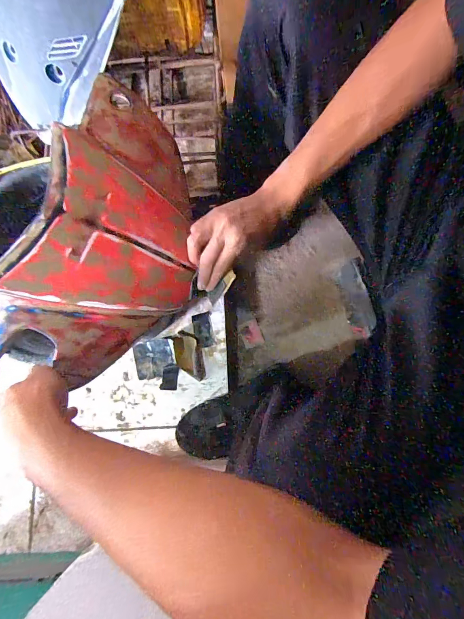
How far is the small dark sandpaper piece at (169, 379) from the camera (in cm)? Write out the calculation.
Edge pixels: (171, 365), (168, 390)
True span ~ 5.5 cm
Apparent span = sqrt((171 - 168)**2 + (390 - 365)**2) = 25 px
Focal length ~ 320 px
Depth = focal length * true span / apparent span = 320 * 5.5 / 25 = 70.4 cm
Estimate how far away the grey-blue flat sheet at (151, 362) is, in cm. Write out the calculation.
Edge pixels: (153, 338), (153, 378)
True span ~ 8.8 cm
Apparent span = 378 - 338 = 40 px
Depth = focal length * true span / apparent span = 320 * 8.8 / 40 = 70.4 cm
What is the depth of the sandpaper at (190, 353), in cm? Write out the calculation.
Edge pixels: (187, 332), (195, 379)
True span ~ 10.4 cm
Apparent span = sqrt((195 - 187)**2 + (379 - 332)**2) = 48 px
Depth = focal length * true span / apparent span = 320 * 10.4 / 48 = 69.3 cm
